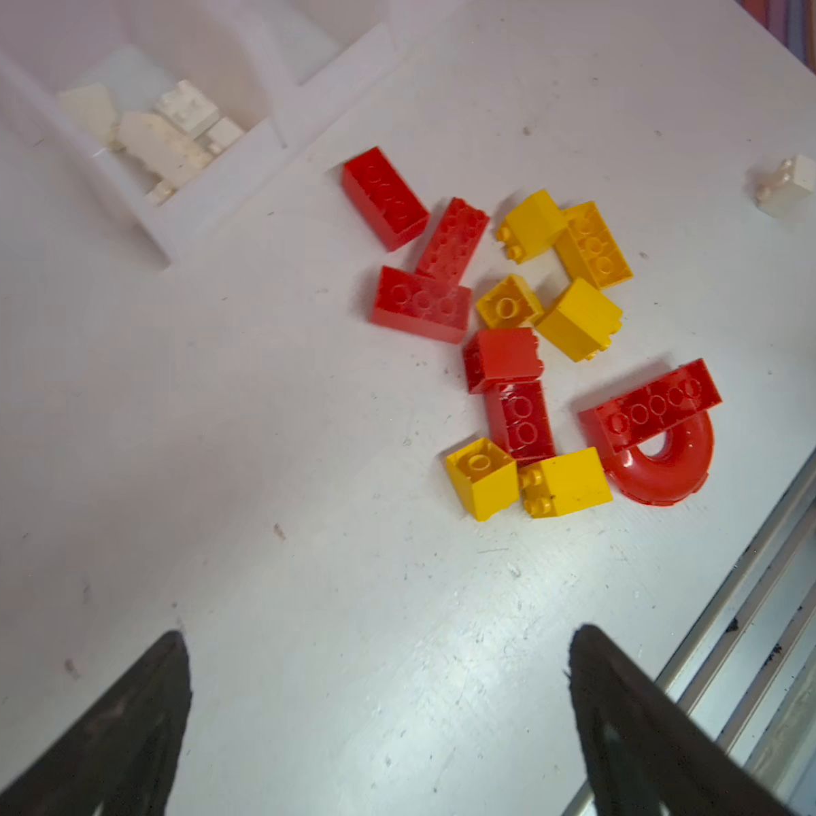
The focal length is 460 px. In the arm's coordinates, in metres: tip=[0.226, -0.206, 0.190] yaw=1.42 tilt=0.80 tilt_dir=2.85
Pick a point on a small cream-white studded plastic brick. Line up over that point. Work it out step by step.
Small cream-white studded plastic brick: pixel (191, 111)
Spot straight below the gripper: (325, 603)
Gap right in the picture ≈ -0.105 m
Gap up in the picture ≈ 0.305 m
Picture right, in the arm's axes = (cos(yaw), sin(yaw)) = (cos(1.42), sin(1.42)) = (0.150, 0.989)
Picture up, in the arm's axes = (-sin(yaw), cos(yaw)) = (-0.989, 0.150)
Move = gap right · picture right + gap up · picture up = -0.105 · (0.150, 0.989) + 0.305 · (-0.989, 0.150) = (-0.317, -0.058) m
Target = tip + move = (0.226, -0.206) + (-0.317, -0.058) = (-0.091, -0.264) m
Length of the move = √((-0.317)² + (-0.058)²) = 0.322 m
Lined up before the move (within 0.02 m)? 0.322 ≥ 0.02, so no
